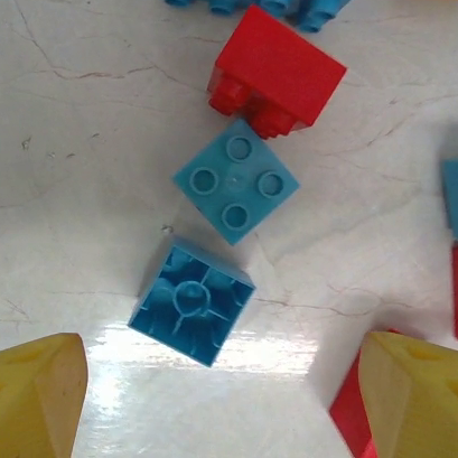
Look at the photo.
Camera-to-red lego at pixel x=271, y=77 range? I need it in inches. Digits only. -> 5
